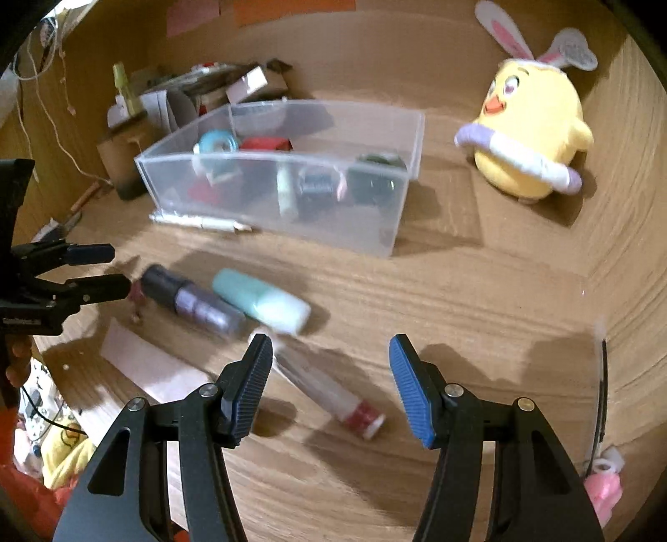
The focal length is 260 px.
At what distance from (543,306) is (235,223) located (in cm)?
26.6

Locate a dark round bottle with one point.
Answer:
[375, 175]

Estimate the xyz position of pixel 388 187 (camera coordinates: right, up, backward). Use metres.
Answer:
(0.035, 0.052, -0.141)

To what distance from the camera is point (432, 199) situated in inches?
9.34

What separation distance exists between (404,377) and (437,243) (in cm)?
13.7

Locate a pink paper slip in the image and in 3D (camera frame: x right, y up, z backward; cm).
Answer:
(146, 363), at (-11.6, -5.5, -12.7)

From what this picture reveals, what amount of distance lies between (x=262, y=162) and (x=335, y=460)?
0.18 metres

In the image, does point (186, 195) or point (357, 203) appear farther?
point (186, 195)

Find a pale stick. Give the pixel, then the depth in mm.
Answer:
(286,194), 173 mm

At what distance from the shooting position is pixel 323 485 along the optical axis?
0.10 meters

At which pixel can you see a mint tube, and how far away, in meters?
(261, 307), 0.149 meters

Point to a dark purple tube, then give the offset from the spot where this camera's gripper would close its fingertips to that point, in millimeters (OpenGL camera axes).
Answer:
(192, 304), offset (-85, 19, -12)

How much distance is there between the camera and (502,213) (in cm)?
22.4

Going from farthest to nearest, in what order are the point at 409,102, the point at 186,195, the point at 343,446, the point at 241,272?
the point at 409,102
the point at 186,195
the point at 241,272
the point at 343,446

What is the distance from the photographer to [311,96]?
1.141 ft

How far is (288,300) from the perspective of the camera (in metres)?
0.15

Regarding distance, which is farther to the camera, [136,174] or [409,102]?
[409,102]

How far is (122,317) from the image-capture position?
16.1cm

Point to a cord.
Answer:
(317, 184)

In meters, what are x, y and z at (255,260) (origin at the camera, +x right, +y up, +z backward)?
(-0.056, 0.012, -0.193)

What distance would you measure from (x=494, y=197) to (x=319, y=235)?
0.21m

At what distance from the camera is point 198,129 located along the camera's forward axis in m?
0.24

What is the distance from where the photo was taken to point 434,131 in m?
0.33
